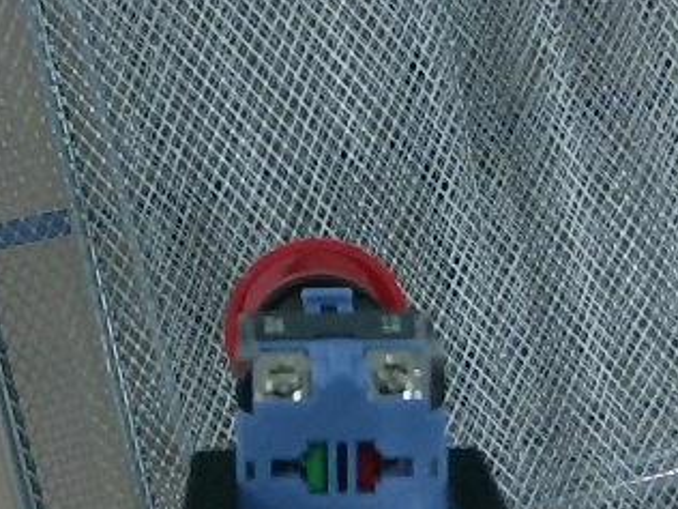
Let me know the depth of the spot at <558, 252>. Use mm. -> 386 millimetres.
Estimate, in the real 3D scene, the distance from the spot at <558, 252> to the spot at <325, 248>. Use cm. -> It comes to 18.9 centimetres.
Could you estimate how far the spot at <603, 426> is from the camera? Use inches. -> Its depth is about 16.0 inches.
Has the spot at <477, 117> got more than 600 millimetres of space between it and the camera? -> no
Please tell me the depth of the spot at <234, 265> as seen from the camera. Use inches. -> It's 14.6 inches away.
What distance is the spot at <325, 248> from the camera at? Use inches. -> It's 8.6 inches away.
